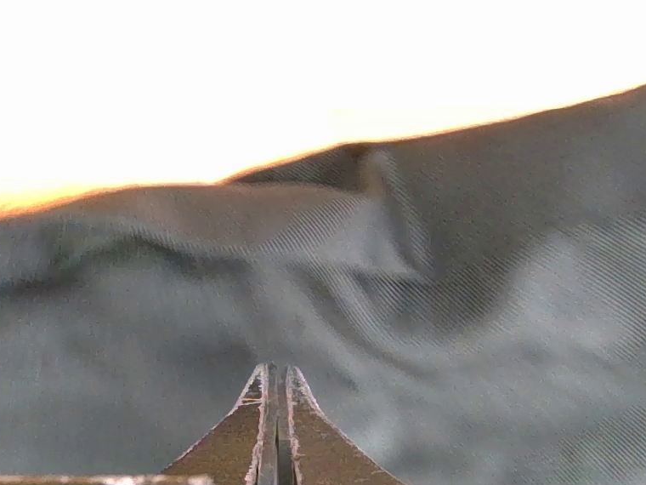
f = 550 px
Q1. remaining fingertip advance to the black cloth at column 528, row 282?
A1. Around 0.036 meters forward.

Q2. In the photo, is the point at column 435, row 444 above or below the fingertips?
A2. The point at column 435, row 444 appears below the fingertips in the photo.

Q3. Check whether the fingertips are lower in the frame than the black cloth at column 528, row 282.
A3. Yes.

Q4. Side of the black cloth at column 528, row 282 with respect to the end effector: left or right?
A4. The black cloth at column 528, row 282? right.

